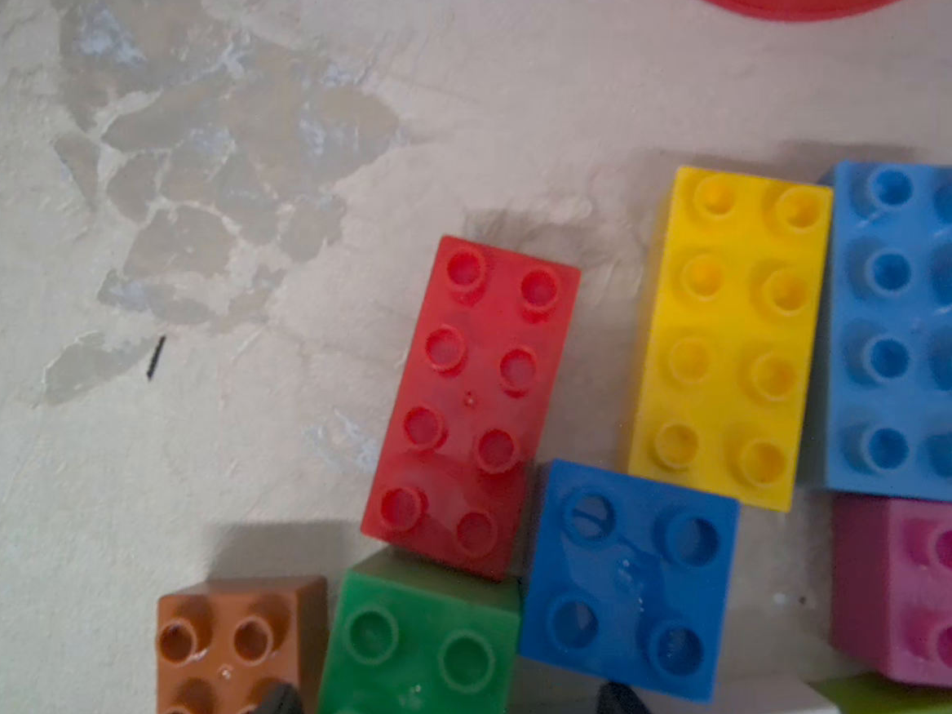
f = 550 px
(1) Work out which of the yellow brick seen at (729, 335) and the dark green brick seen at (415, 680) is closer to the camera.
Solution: dark green brick
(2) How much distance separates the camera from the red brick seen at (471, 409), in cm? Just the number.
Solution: 11.8
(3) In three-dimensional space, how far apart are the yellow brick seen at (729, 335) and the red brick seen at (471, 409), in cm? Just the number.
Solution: 5.5
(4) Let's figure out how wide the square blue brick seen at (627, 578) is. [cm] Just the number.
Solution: 3.3
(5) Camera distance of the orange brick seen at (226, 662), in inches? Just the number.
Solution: 4.6
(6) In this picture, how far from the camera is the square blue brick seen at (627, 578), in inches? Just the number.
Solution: 3.6
